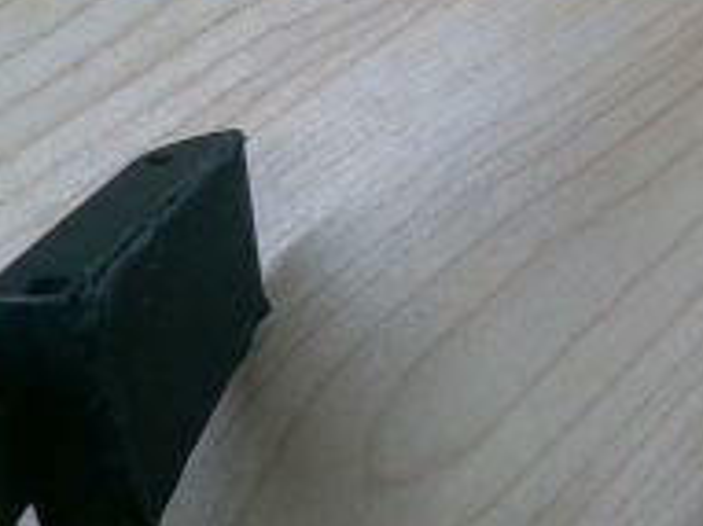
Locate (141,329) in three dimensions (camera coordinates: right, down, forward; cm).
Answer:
(-1.8, 0.6, 7.7)

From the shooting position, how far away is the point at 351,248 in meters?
0.116

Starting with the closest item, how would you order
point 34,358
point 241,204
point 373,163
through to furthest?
point 34,358, point 241,204, point 373,163

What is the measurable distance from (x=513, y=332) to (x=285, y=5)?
2.53 inches

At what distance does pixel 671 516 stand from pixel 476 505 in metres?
0.025

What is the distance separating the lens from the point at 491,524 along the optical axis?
4.00 inches

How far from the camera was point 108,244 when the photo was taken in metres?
0.076

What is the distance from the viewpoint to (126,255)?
75 mm

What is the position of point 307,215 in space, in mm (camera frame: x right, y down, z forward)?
(-6, -7, 119)

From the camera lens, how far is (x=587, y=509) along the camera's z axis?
0.100 metres

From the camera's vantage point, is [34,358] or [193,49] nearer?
[34,358]

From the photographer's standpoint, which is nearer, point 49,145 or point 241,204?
point 241,204

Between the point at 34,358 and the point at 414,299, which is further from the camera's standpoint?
the point at 414,299

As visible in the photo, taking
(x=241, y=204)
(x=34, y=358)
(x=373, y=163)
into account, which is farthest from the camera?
(x=373, y=163)

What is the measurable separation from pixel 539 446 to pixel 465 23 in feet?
0.216

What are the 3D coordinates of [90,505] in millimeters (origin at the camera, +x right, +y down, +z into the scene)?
(-22, 21, 78)

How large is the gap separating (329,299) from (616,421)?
4.2cm

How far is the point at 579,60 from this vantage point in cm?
11.9

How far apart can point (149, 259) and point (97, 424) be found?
1.5 cm

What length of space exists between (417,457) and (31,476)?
0.154 ft

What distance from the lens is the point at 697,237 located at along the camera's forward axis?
10.8 cm

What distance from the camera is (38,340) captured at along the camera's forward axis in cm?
7.1

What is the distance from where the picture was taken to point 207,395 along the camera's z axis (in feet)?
0.296
